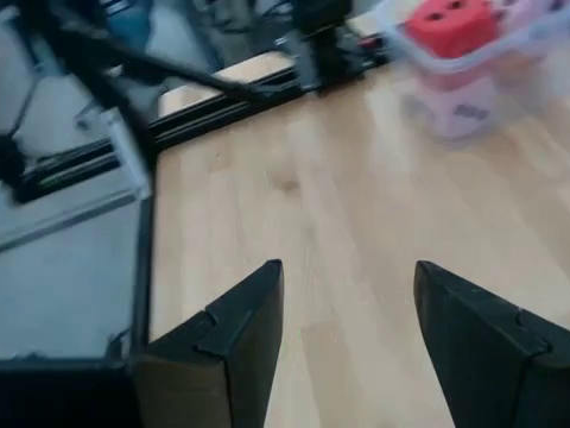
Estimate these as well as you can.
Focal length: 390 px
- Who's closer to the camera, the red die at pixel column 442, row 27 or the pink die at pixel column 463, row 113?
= red die
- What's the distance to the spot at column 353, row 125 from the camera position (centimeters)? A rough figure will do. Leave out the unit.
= 60
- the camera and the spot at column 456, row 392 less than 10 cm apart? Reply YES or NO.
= YES
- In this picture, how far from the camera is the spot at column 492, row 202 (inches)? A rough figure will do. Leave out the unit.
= 17
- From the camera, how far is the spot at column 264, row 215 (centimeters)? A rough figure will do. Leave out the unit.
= 55
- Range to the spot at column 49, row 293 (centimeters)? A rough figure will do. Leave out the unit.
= 180
